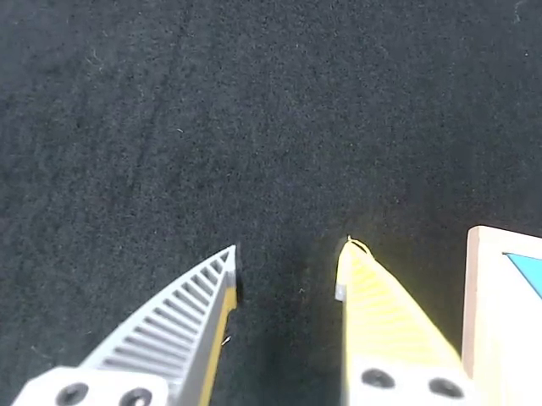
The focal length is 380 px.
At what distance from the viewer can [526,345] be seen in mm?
149

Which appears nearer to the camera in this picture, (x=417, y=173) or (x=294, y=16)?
(x=417, y=173)

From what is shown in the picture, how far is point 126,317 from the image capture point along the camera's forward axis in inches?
6.03

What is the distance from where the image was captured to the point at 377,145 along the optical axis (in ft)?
0.603

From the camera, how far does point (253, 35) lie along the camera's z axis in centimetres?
19.9

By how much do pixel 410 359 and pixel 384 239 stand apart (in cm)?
8.7

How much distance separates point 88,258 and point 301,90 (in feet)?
0.406

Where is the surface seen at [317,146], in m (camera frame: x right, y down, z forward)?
(0.026, -0.024, 0.182)

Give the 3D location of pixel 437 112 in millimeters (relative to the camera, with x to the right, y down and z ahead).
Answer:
(86, -42, 191)

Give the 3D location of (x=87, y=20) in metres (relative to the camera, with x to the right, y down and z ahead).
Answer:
(-0.088, -0.090, 0.195)

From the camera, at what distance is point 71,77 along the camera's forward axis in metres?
0.185

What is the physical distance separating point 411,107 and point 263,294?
11.6 centimetres

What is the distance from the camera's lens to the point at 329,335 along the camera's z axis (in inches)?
6.13

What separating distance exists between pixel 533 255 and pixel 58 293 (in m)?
0.198

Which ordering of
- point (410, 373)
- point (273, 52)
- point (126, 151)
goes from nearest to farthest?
point (410, 373), point (126, 151), point (273, 52)

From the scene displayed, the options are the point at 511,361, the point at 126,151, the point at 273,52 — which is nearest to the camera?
the point at 511,361

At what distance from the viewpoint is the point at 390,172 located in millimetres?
180

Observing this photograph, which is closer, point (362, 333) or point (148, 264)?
point (362, 333)

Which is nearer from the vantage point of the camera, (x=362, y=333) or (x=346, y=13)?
(x=362, y=333)

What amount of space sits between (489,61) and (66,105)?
8.37 inches

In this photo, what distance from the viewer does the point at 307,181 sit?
0.577 ft

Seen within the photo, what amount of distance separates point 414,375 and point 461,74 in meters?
0.171

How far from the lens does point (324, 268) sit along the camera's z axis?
0.164 metres
